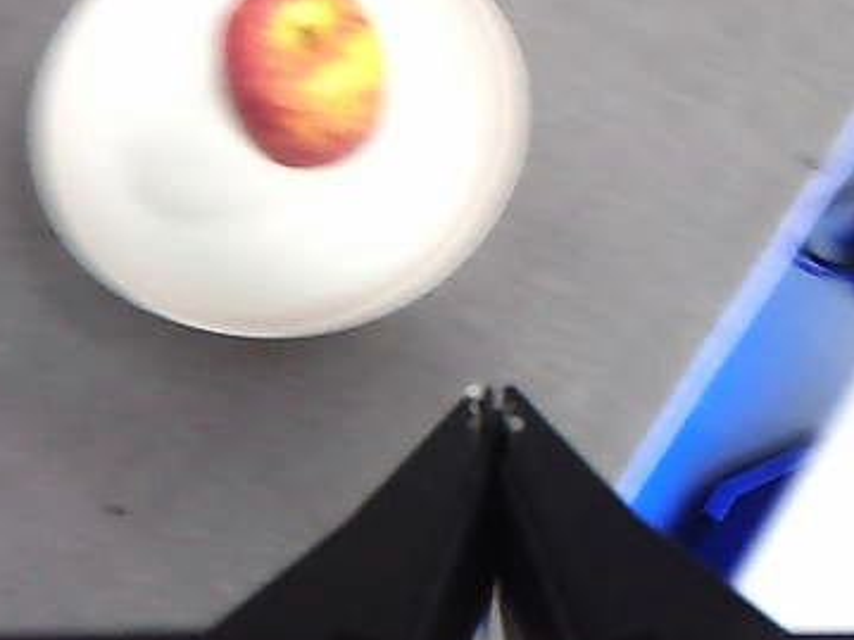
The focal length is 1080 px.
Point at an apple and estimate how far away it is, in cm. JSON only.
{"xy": [303, 63], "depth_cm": 42.8}
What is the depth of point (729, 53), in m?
0.49
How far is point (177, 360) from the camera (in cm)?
44.3
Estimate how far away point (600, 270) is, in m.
0.46
